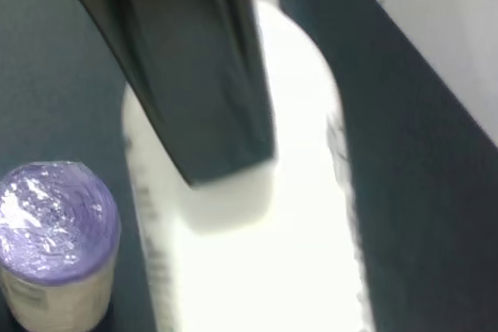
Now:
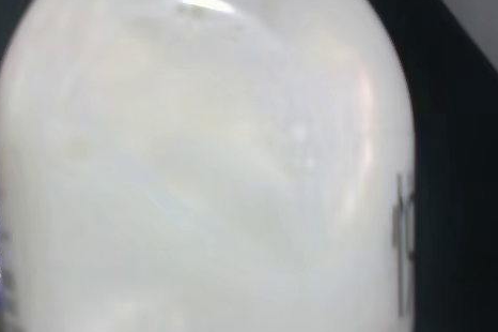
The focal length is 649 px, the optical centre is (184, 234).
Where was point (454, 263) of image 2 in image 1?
[440, 272]
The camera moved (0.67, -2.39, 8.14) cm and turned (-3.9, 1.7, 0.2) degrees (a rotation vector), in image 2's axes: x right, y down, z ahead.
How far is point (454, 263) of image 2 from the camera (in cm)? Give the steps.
In image 1: (440, 272)
Lens distortion: small
Corrected for the turn = (440, 272) rotated by (3.9, -1.7, -0.2) degrees = (418, 227)
Disparity in x = 418 - 454 = -36 px
Pixels from centre = 418 - 184 = 234 px
Depth = (focal length × move right - pixels from centre × move ahead) / disparity = (649 × 0.67 - 234 × 8.14) / (-36) = (434.83 - 1904.76) / (-36) = -1469.93 / (-36) = 40.8 cm
